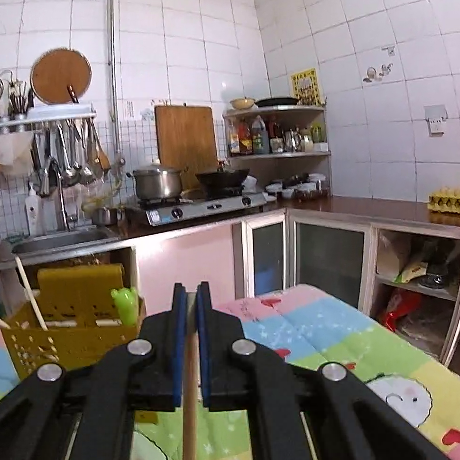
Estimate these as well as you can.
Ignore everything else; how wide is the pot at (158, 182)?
23.1 cm
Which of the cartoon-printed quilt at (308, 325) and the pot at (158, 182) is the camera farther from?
The pot
